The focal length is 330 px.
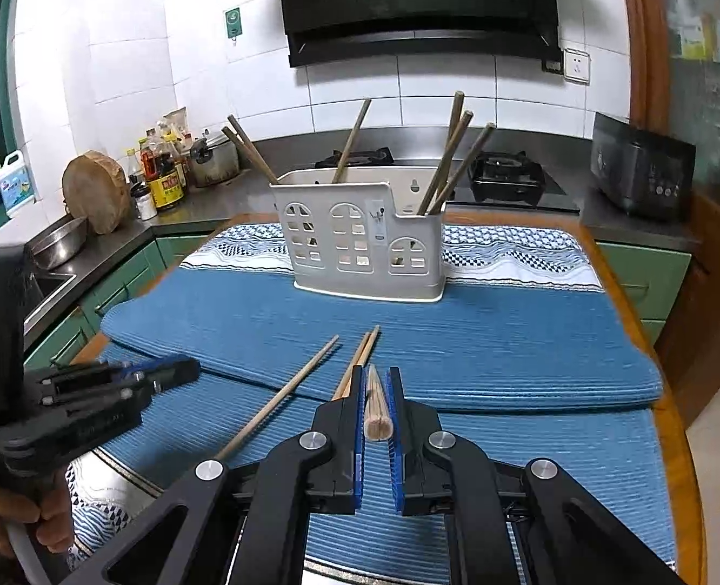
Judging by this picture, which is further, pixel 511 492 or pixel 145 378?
pixel 145 378

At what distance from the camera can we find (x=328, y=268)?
394 mm

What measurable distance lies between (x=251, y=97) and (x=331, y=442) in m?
1.36

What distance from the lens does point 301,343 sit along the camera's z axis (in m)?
0.35

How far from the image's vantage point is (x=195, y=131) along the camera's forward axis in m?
1.22

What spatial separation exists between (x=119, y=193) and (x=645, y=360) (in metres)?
1.26

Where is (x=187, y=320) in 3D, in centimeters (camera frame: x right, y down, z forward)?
(-22.9, 3.7, 39.8)

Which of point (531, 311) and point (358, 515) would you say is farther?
point (531, 311)

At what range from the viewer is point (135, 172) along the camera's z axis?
3.042ft

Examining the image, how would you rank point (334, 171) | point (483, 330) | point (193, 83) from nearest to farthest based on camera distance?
point (483, 330), point (334, 171), point (193, 83)

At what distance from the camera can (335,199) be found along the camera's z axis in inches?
13.09

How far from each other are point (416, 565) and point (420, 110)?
3.843 ft

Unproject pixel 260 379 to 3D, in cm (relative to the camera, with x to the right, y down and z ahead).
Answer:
(-9.8, 8.5, 30.8)

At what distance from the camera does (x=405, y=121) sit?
1036mm

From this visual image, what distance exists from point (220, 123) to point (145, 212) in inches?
20.49

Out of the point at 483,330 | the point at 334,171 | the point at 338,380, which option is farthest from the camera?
the point at 334,171

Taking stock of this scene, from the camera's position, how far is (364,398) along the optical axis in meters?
0.11

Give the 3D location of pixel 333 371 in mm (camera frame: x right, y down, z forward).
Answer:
(-25, 74, 309)

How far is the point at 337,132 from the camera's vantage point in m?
1.09

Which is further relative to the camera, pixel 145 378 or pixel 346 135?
pixel 346 135

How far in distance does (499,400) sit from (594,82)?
1.16 metres

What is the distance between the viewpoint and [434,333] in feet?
1.10

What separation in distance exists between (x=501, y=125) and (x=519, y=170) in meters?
0.30
